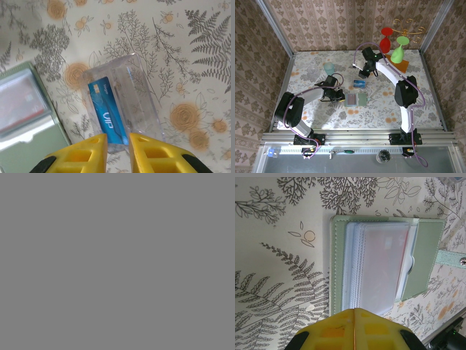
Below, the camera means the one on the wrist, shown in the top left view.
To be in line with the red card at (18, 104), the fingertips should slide 5.5 inches left.
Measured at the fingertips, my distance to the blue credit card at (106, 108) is 3.3 inches.
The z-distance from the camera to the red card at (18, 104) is 7.8 inches.
